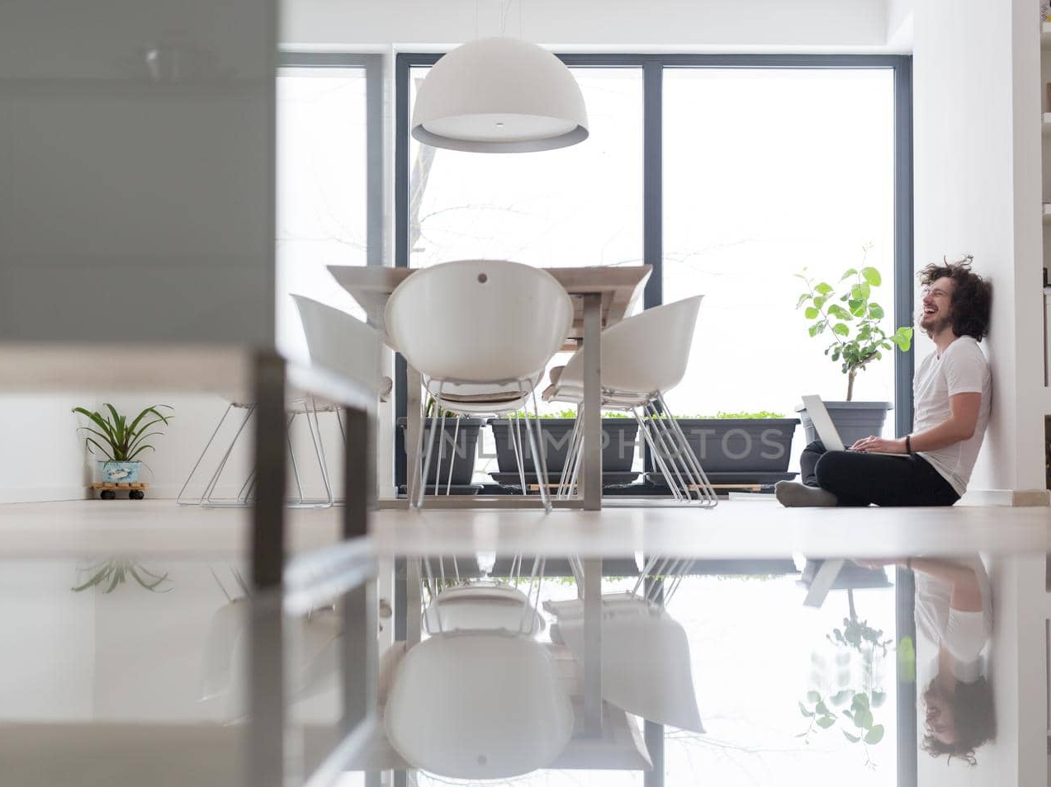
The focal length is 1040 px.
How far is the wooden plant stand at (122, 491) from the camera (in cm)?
498.8
